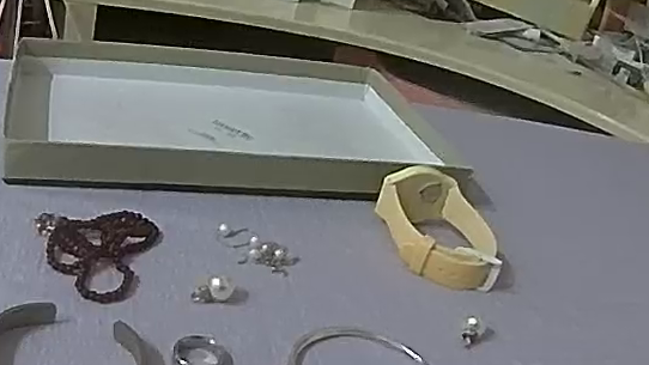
Which side edge of the image is the yellow watch not nearer to than the silver cuff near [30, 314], left or right?
left
If you flipped this picture across its horizontal axis, on which side of the yellow watch would the silver cuff be: left or right?
left
Does a band rising from the image's bottom edge touch the silver cuff before it touches the yellow watch?
yes
If the photo were flipped upside down, which of the yellow watch or the silver cuff would end up nearer the bottom edge?
the yellow watch
